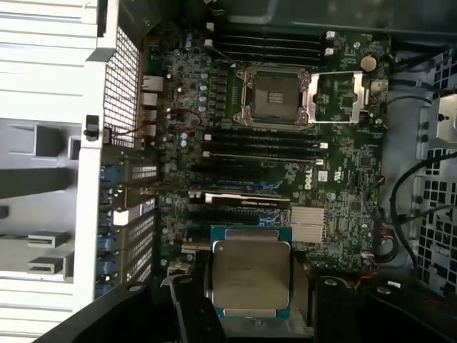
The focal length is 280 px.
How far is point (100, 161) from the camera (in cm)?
21.3
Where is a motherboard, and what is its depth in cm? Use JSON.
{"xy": [265, 137], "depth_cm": 35.9}
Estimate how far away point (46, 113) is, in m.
0.38
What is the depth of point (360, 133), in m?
0.36
